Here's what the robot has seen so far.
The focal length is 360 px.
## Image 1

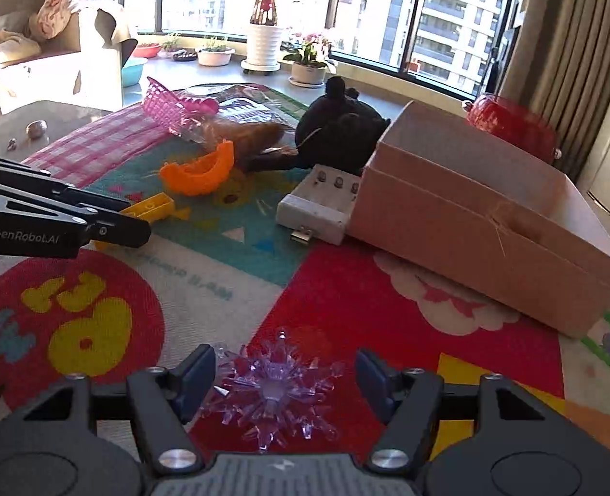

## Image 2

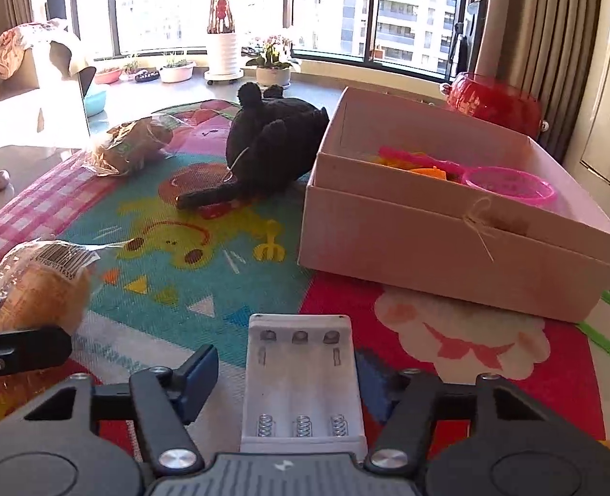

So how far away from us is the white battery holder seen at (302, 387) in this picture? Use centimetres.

13.0 centimeters

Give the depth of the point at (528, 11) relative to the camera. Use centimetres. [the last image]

67.5 centimeters

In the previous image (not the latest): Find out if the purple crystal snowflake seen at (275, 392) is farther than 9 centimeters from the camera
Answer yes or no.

yes

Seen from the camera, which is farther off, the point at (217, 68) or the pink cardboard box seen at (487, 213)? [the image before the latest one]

the point at (217, 68)

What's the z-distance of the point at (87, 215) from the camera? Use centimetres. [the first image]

16.5 centimeters

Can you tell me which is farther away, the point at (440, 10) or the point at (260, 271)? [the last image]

the point at (440, 10)

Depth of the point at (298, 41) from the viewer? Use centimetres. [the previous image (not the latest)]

243.0 centimeters

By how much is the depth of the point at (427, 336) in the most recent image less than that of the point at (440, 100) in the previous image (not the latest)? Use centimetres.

222.7 centimeters

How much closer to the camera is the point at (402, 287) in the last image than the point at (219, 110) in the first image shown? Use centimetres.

9.5 centimeters

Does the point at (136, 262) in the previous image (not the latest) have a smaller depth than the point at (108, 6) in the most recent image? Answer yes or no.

yes

